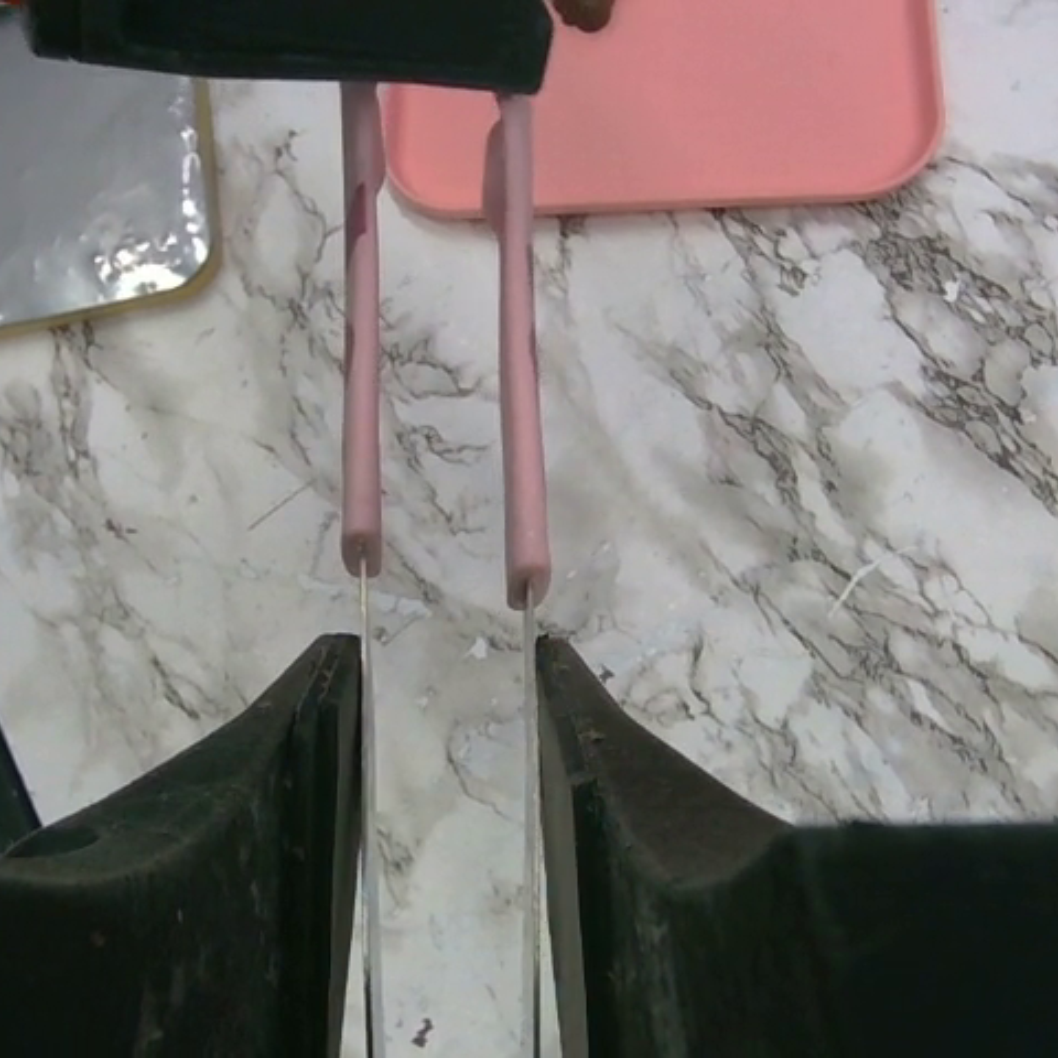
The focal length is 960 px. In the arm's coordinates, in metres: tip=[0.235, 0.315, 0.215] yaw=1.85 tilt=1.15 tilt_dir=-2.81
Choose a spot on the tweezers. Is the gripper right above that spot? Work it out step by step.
Tweezers: at (534, 567)
Where the gripper would land: (536, 741)
Offset right in the picture ≈ 0.014 m
Offset up in the picture ≈ 0.012 m
Picture right, in the arm's axes = (cos(yaw), sin(yaw)) = (cos(1.85), sin(1.85)) = (-0.276, 0.961)
Picture up, in the arm's axes = (-sin(yaw), cos(yaw)) = (-0.961, -0.276)
Move = offset right × picture right + offset up × picture up = 0.014 × (-0.276, 0.961) + 0.012 × (-0.961, -0.276) = (-0.015, 0.010) m
New position = tip + move = (0.235, 0.315) + (-0.015, 0.010) = (0.220, 0.325) m
Length of the move = √((-0.015)² + 0.010²) = 0.018 m
Lined up (within 0.02 m)? 0.018 < 0.02, so yes
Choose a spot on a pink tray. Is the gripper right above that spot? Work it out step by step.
Pink tray: at (735, 100)
Where the gripper would land: (536, 741)
Offset right in the picture ≈ 0.088 m
Offset up in the picture ≈ 0.252 m
Picture right, in the arm's axes = (cos(yaw), sin(yaw)) = (cos(1.85), sin(1.85)) = (-0.276, 0.961)
Picture up, in the arm's axes = (-sin(yaw), cos(yaw)) = (-0.961, -0.276)
Move = offset right × picture right + offset up × picture up = 0.088 × (-0.276, 0.961) + 0.252 × (-0.961, -0.276) = (-0.266, 0.015) m
New position = tip + move = (0.235, 0.315) + (-0.266, 0.015) = (-0.031, 0.330) m
Length of the move = √((-0.266)² + 0.015²) = 0.266 m
Lined up (within 0.02 m)? 0.266 ≥ 0.02, so no
